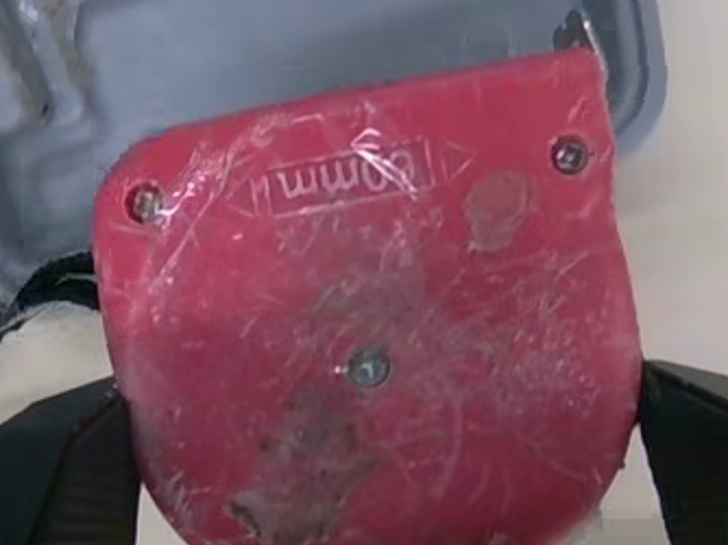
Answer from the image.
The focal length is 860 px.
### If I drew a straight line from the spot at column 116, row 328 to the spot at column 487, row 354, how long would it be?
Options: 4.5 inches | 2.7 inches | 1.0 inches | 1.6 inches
1.6 inches

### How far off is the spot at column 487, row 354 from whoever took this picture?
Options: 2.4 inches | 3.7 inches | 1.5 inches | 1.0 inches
3.7 inches

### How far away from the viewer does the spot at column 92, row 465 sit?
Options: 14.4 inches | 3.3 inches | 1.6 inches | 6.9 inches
3.3 inches

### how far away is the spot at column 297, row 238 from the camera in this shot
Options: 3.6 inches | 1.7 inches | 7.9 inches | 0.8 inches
3.6 inches

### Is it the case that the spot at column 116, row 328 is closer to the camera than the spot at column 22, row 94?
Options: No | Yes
Yes

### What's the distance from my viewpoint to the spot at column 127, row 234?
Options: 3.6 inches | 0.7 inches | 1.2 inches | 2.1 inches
3.6 inches

